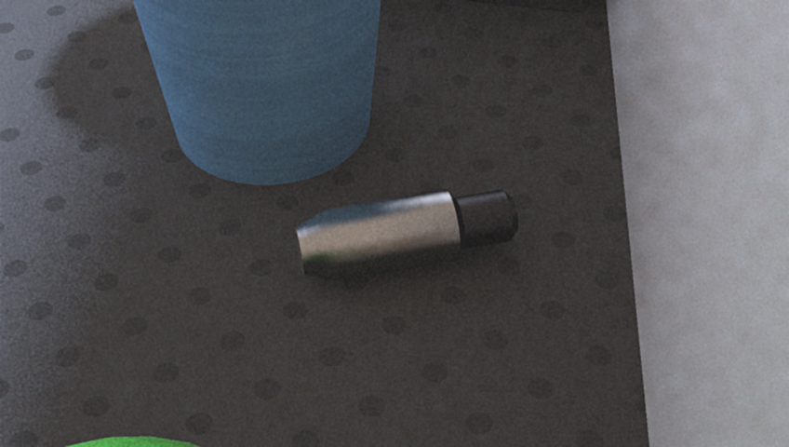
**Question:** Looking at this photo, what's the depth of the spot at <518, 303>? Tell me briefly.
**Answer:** 24.8 centimeters, roughly.

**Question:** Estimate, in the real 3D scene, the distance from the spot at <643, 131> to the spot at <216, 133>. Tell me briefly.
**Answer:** ~9.4 centimeters

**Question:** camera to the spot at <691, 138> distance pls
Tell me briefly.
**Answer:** Close to 19.2 centimeters.

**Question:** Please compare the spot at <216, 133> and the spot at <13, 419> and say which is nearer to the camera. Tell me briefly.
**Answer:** The spot at <13, 419> is the nearer one.

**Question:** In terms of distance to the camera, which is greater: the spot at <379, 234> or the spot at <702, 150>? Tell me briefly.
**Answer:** It's the spot at <379, 234>.

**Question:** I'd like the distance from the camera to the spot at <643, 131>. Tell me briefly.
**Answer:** Roughly 24.7 centimeters.

